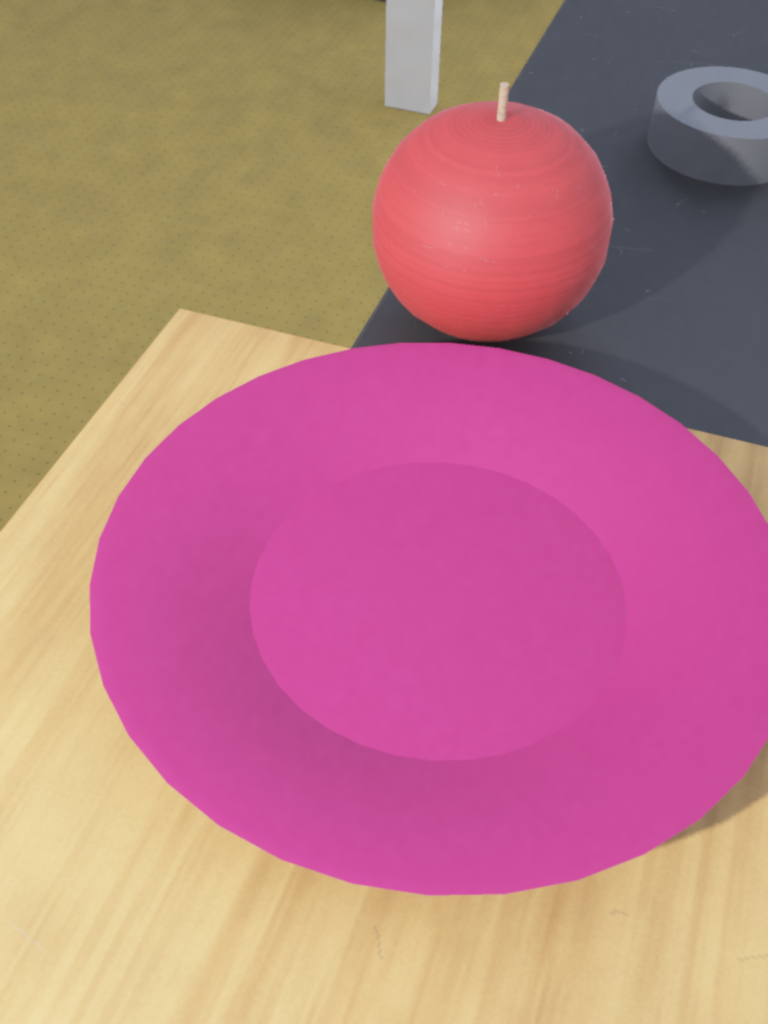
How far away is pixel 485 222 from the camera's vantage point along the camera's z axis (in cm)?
29.4

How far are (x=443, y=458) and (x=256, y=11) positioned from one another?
2041 mm

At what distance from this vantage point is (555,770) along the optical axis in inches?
8.99

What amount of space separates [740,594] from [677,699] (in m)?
0.034

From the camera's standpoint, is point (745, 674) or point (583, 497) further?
point (583, 497)

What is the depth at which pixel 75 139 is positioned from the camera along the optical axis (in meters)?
1.737

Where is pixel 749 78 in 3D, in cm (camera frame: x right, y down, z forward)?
(14.6, -17.3, 42.9)

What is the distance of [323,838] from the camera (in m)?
0.210

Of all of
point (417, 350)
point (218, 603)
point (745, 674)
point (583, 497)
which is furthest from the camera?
point (417, 350)

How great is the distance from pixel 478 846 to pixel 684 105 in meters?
0.315

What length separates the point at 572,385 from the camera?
0.302 meters

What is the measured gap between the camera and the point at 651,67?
477mm

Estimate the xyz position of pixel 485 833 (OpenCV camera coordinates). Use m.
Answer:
(0.020, 0.064, 0.213)

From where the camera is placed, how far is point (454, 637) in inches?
10.13

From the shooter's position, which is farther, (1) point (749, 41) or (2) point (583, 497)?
(1) point (749, 41)

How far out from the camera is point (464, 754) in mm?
236

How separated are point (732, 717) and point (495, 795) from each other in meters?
0.054

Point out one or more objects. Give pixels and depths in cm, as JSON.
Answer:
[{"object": "plate", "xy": [438, 619], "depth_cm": 26.1}]
